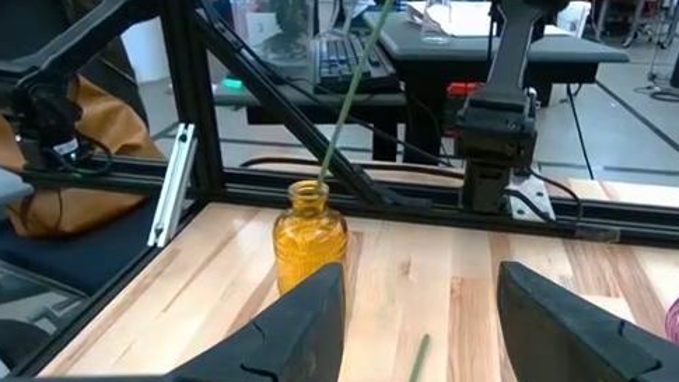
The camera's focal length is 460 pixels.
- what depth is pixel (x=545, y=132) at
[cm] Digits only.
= 336.8
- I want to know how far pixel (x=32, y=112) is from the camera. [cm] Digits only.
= 60.8
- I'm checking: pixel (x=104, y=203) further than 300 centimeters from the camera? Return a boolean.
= False
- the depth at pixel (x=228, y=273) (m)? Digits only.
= 0.489
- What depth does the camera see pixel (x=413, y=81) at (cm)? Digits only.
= 82.9
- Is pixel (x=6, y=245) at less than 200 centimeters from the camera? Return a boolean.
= True
